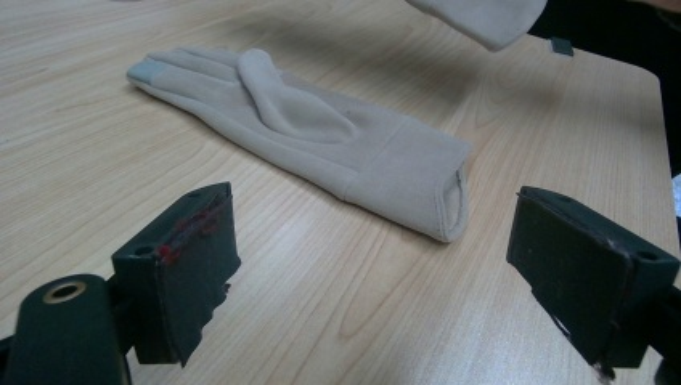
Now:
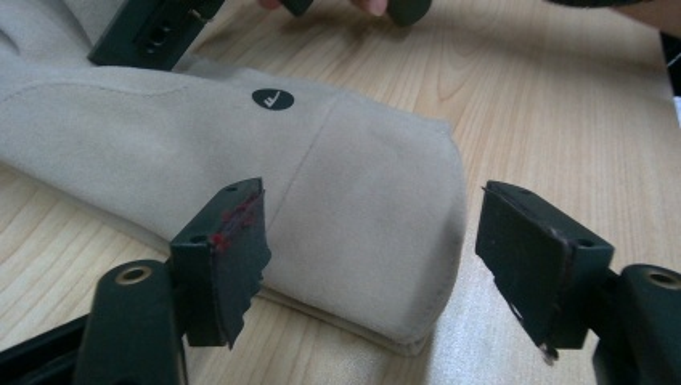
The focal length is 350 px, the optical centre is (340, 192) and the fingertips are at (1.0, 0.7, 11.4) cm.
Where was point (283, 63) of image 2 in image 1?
[370, 95]
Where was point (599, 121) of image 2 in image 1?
[600, 150]
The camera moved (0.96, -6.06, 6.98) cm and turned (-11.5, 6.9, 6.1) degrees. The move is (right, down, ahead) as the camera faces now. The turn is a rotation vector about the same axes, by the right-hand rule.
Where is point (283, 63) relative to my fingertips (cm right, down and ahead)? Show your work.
Match in image 1: (370, 95)
Lens distortion: small
Without the rotation = (370, 95) rotated by (11.5, -6.9, -6.1) degrees = (313, 13)
Disparity in y = 13 − 63 = -50 px
Pixels from centre = 13 − 192 = -179 px
Depth = (focal length × move down − pixels from centre × move ahead) ÷ disparity = (350 × (-6.06) − (-179) × 6.98) ÷ (-50) = (-2121 − (-1249.42)) ÷ (-50) = -871.58 ÷ (-50) = 17.4 cm
Right of the camera = (x − centre x) × depth ÷ focal length = (283 − 340) × 17.4 ÷ 350 = -2.8 cm
Down from the camera = (y − centre y) × depth ÷ focal length = (63 − 192) × 17.4 ÷ 350 = -6.4 cm
From the fingertips = (right, down, depth) − fingertips = (-2.8, -6.4, 17.4) − (1.0, 0.7, 11.4) = (-3.8, -7.1, 6.0) cm
Is that point where the fingertips would close? no
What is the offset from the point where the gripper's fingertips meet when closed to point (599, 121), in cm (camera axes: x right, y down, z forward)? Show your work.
Match in image 1: (600, 150)
Lens distortion: small
Without the rotation = (600, 150) rotated by (11.5, -6.9, -6.1) degrees = (542, 57)
Disparity in y = 57 − 121 = -64 px
Pixels from centre = 57 − 192 = -135 px
Depth = (focal length × move down − pixels from centre × move ahead) ÷ disparity = (350 × (-6.06) − (-135) × 6.98) ÷ (-64) = (-2121 − (-942.3)) ÷ (-64) = -1178.7 ÷ (-64) = 18.4 cm
Right of the camera ≈ 13.8 cm
Down from the camera ≈ -3.8 cm
From the fingertips = (right, down, depth) − fingertips = (13.8, -3.8, 18.4) − (1.0, 0.7, 11.4) = (12.8, -4.5, 7.0) cm
Is that point where the fingertips would close? no
